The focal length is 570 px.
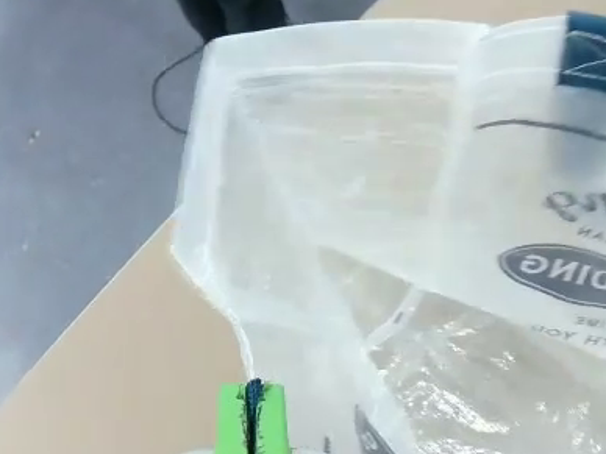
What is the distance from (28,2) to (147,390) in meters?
1.880

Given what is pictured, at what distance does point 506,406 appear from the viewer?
38.1 centimetres

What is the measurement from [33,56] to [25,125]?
10.71 inches

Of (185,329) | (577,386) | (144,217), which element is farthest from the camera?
(144,217)

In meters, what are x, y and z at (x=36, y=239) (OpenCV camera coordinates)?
(-0.763, 0.030, 1.504)

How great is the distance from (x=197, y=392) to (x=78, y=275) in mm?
1141

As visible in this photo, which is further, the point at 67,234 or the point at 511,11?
the point at 67,234

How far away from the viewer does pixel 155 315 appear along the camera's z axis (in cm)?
46.3

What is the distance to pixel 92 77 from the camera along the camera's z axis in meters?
1.639

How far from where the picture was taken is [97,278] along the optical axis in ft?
4.733

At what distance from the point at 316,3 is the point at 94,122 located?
0.747m

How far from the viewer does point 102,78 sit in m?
1.632

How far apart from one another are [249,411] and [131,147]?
150.5cm

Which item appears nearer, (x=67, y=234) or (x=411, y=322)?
(x=411, y=322)

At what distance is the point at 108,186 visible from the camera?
1518mm

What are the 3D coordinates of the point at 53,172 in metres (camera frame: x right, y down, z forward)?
(-0.733, -0.169, 1.560)

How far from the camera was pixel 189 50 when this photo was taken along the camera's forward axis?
1607 millimetres

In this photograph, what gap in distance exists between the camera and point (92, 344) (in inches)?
18.23

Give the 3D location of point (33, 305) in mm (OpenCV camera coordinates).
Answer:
(-750, 214, 1447)

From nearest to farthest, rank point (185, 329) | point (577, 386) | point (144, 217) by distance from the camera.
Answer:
point (577, 386) → point (185, 329) → point (144, 217)

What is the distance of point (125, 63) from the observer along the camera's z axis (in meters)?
1.636

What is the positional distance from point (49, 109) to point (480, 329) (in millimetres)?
1602

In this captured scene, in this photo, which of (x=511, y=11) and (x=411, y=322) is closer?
(x=411, y=322)
